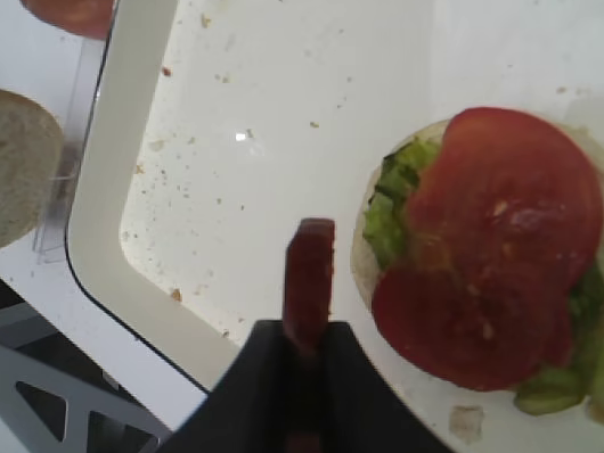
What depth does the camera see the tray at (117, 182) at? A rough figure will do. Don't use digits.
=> twenty-seven centimetres
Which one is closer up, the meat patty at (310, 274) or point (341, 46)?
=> the meat patty at (310, 274)
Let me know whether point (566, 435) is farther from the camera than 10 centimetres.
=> yes
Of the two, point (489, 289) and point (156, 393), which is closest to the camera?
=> point (489, 289)
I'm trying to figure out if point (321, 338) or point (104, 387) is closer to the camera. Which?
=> point (321, 338)
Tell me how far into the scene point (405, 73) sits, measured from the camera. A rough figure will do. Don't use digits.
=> nineteen centimetres
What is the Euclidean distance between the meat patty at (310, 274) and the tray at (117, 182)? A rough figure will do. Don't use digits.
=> nineteen centimetres
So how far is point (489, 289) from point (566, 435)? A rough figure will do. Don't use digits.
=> seven centimetres
